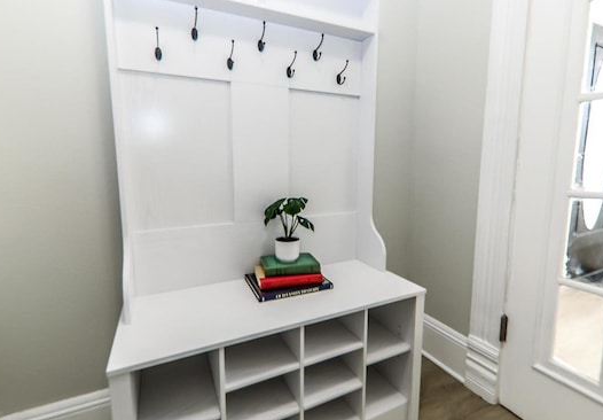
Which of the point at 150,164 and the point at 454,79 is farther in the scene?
the point at 454,79

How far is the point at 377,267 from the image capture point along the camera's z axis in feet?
4.77

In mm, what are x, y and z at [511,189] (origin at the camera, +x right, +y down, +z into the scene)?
(873, -84, 1290)

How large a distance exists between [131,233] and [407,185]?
1.37 meters

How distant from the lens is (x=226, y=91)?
1.24 m

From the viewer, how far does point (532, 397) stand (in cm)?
129

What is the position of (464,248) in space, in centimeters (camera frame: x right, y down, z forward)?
(79, 18, 152)

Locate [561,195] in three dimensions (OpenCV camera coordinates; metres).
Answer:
(0.96, -0.05, 1.15)

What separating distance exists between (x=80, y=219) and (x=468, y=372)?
5.78 ft

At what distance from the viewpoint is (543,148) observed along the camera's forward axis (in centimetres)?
117

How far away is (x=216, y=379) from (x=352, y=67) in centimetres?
135

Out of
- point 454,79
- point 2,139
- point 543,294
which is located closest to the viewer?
point 2,139

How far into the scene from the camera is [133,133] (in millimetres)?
1141

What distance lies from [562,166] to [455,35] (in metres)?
0.78

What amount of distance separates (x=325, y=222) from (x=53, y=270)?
3.39 ft

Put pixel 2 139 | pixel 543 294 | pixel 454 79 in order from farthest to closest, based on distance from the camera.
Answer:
pixel 454 79
pixel 543 294
pixel 2 139

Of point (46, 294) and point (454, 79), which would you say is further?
point (454, 79)

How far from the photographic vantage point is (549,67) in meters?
1.13

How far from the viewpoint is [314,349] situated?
1.16 m

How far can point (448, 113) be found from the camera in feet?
5.02

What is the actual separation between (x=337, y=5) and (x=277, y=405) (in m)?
1.61

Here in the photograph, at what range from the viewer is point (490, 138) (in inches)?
53.1

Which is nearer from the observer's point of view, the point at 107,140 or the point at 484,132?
the point at 107,140
